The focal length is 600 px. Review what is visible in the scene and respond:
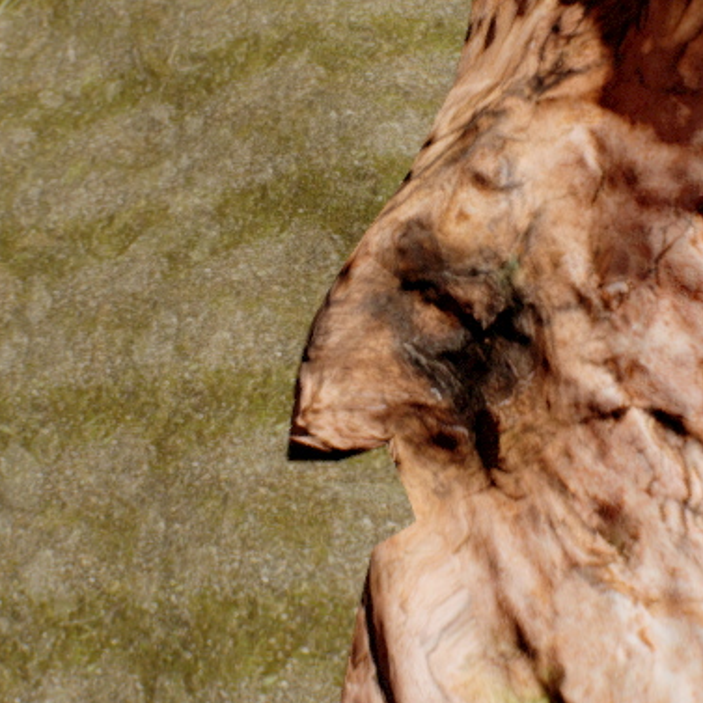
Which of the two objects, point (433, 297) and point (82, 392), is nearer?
point (433, 297)

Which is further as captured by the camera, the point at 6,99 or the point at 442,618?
the point at 6,99

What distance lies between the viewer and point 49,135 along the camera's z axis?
1216 centimetres

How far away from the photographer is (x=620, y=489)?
5.52 metres

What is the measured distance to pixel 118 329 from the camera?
1062 centimetres

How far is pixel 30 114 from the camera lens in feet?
40.7

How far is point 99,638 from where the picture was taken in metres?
9.63

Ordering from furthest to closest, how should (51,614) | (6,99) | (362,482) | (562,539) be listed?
(6,99) → (51,614) → (362,482) → (562,539)

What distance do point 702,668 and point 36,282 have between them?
1147 centimetres

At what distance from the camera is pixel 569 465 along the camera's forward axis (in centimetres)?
609

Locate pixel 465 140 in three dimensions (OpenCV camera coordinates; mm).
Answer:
(1494, -2762, 7352)

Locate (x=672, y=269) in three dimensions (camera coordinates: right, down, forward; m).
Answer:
(2.82, -0.72, 4.89)

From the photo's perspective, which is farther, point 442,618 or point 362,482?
point 362,482

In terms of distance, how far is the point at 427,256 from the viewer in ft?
24.8

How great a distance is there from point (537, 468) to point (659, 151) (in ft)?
11.5

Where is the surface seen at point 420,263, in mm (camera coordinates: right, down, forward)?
(934, -1184, 7710)

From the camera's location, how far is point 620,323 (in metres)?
5.55

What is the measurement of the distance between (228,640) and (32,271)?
743 cm

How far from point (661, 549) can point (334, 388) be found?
427cm

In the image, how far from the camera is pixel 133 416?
10.1m

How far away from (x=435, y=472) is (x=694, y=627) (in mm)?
3670

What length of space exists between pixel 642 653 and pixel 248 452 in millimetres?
5610

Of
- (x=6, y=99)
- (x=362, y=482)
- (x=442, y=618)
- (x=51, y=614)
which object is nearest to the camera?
(x=442, y=618)
